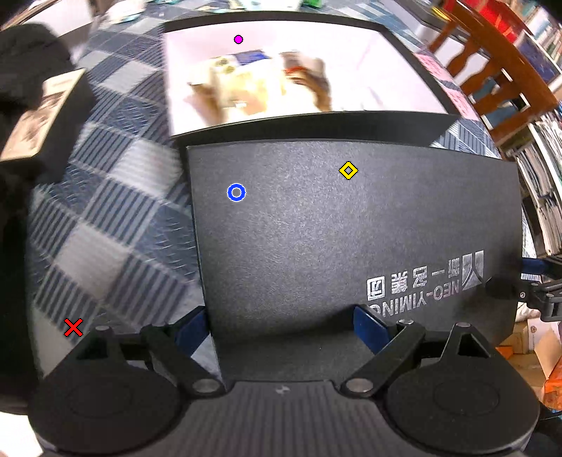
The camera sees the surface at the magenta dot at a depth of 25.1 cm.
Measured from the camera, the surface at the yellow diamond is 14.1 cm away.
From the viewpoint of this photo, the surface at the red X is 20.3 cm away.
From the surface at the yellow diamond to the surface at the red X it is 29.6 cm.
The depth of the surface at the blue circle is 12.9 cm.
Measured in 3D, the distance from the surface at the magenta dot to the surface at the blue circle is 26.5 cm.
